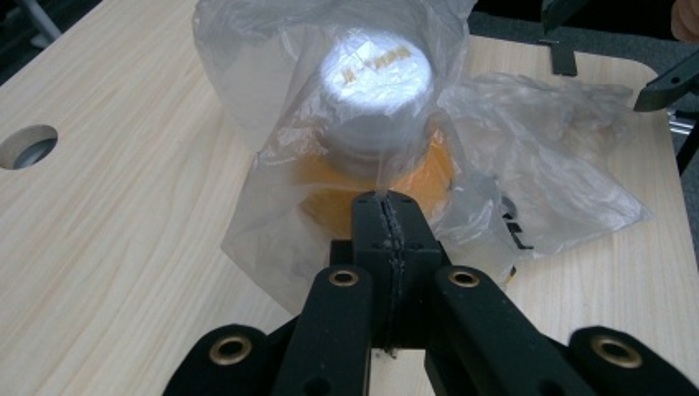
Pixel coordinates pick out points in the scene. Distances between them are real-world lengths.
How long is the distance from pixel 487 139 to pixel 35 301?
0.331 m

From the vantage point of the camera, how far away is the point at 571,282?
22.8 cm

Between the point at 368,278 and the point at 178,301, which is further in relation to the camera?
the point at 178,301

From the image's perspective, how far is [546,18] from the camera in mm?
200

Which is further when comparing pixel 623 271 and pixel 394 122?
pixel 623 271

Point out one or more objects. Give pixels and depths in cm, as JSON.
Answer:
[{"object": "white cap", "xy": [375, 75], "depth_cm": 9.3}]

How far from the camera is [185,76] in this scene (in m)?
0.344

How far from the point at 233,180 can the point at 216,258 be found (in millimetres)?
64

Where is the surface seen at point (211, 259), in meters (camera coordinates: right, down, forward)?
(-0.094, 0.042, 0.244)

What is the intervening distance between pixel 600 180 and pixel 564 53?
15.9 cm

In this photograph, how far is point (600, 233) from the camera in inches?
9.44

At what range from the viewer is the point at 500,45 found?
0.354m

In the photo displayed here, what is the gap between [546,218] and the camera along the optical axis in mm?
247

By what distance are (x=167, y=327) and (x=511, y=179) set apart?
0.256 m

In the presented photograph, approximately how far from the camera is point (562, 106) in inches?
11.40

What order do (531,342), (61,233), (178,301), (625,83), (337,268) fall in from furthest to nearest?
(625,83) > (61,233) > (178,301) > (337,268) > (531,342)

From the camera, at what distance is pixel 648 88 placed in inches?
6.48

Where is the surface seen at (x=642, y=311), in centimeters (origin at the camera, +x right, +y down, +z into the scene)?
(18.0, 6.9, 21.8)
